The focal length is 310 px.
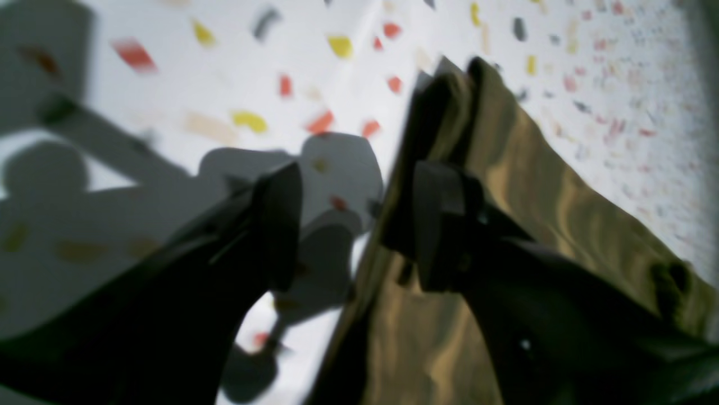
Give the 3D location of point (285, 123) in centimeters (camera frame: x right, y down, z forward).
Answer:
(-3.1, -3.2, 11.7)

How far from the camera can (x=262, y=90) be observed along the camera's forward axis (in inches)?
4.40

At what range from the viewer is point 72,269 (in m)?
0.088

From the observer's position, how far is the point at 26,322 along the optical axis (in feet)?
0.273

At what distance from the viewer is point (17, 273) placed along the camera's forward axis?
82mm

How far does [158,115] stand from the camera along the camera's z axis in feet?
0.317

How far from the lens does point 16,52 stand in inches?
3.13

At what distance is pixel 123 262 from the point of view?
3.69 inches

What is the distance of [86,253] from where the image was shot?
0.090 metres

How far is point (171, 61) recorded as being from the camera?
9.7 centimetres

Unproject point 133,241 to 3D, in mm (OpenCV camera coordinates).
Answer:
(-73, 11, 95)
